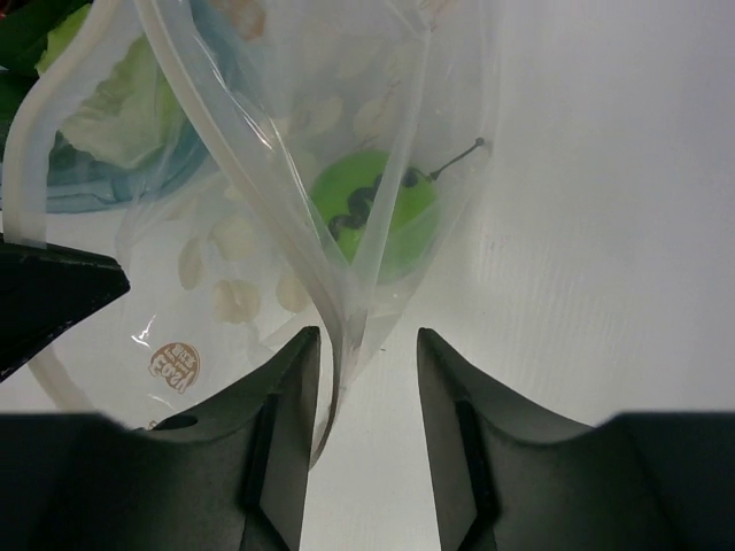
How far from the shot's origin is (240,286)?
348 millimetres

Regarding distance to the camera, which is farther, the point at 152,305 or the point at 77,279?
the point at 152,305

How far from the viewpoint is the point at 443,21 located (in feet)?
0.987

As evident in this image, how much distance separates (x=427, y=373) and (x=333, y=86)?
254mm

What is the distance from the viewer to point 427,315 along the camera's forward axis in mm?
333

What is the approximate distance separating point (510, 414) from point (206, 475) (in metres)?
0.051

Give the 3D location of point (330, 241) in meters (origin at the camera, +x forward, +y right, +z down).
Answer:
(0.328, -0.031, -0.028)

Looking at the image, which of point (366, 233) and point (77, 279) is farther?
point (366, 233)

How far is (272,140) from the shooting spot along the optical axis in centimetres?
32.0

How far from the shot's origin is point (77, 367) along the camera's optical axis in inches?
14.97

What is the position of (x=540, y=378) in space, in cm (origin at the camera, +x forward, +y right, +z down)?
(32.8, 12.3, 7.2)

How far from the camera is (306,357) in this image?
0.116 m

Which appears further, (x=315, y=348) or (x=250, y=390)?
(x=315, y=348)

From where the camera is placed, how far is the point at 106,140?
26.9 cm

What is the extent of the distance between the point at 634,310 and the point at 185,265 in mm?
332

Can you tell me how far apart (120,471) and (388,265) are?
0.968 ft

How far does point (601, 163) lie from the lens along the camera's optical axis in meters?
0.300

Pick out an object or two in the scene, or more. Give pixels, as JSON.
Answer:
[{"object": "press-seal strip", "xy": [247, 172]}]
